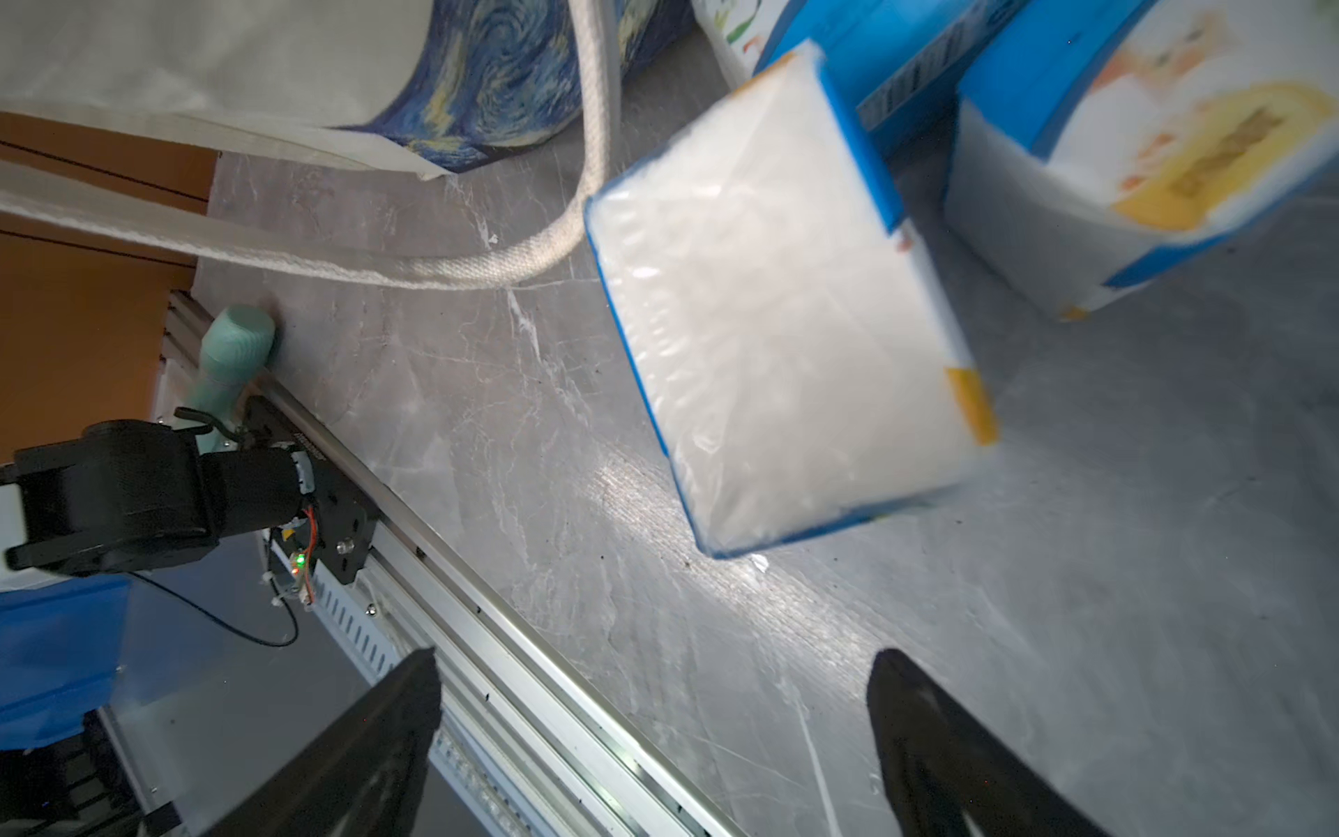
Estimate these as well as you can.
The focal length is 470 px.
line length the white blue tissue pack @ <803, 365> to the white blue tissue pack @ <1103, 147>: 8.8 centimetres.
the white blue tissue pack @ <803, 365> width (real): 6.5 centimetres.
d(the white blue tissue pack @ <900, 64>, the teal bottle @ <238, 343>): 50.9 centimetres.
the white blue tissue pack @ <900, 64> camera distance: 13.2 centimetres.
